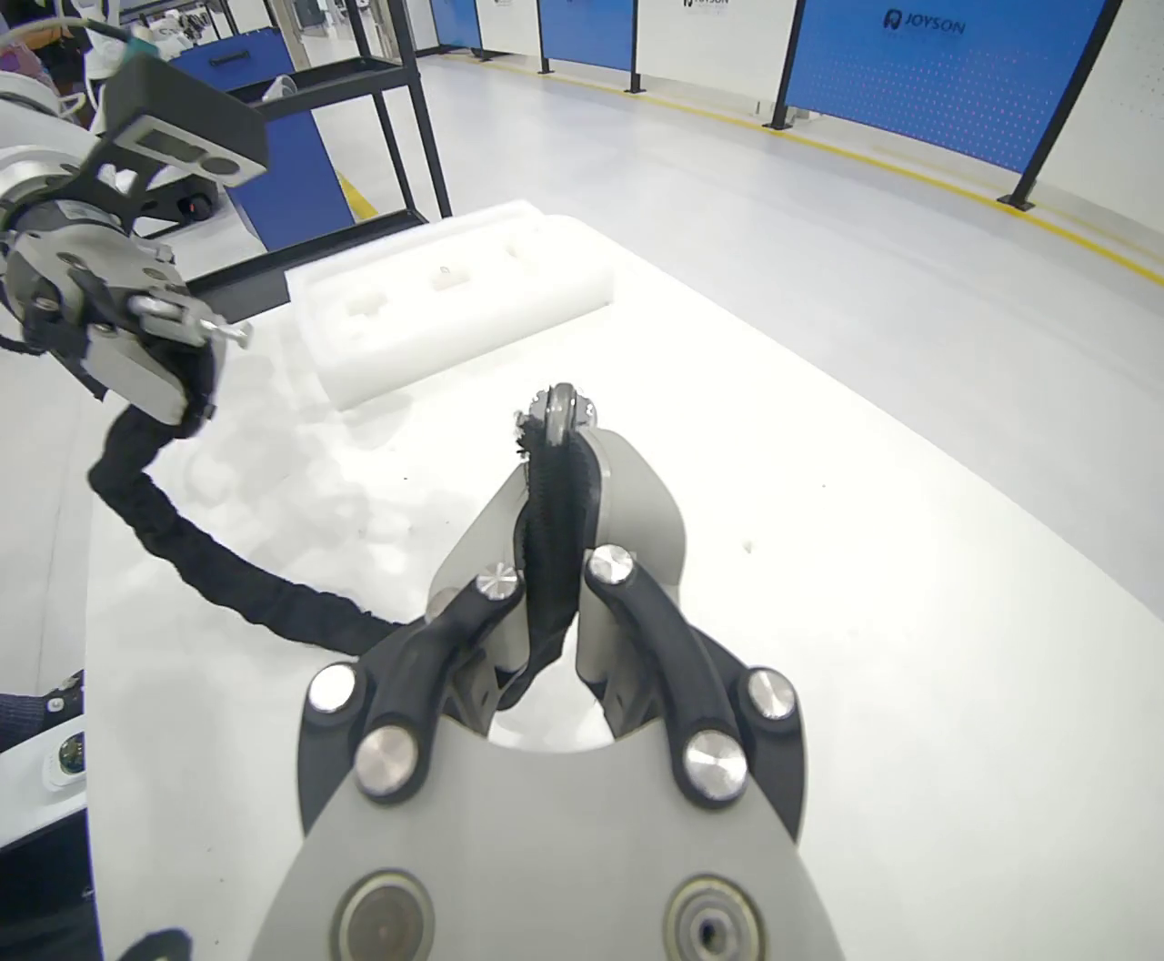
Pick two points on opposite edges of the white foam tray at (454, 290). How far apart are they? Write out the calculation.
Real size ≈ 30.3 cm
Edge pixels: (309, 351), (589, 240)
Size in pixels = sqrt((589 - 309)^2 + (351 - 240)^2) = 301 px
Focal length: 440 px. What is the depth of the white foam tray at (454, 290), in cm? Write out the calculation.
Depth = focal length * real size / size in pixels = 440 * 30.3 / 301 = 44.3 cm
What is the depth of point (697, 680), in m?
0.067
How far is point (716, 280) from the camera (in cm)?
154.1
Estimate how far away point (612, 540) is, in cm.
9.0
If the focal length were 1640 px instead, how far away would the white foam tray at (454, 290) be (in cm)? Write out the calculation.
Depth = focal length * real size / size in pixels = 1640 * 30.3 / 301 = 165.1 cm
